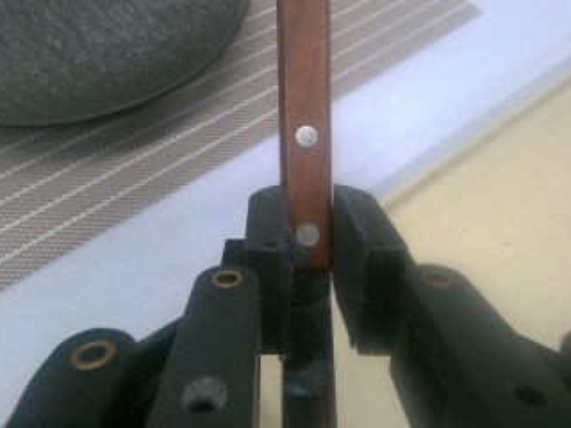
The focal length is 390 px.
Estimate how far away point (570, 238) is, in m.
0.196
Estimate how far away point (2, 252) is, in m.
0.165
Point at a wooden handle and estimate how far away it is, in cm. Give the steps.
Position in the image: (293, 49)
Edges: (281, 135), (329, 135)
Span in pixels = 329 - 281 = 48 px
True span: about 1.2 cm
Distance from the camera = focal length * true span / span in pixels = 390 * 1.2 / 48 = 9.8 cm
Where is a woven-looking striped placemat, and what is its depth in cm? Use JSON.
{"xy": [8, 195], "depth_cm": 17.5}
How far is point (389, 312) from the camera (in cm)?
7.8
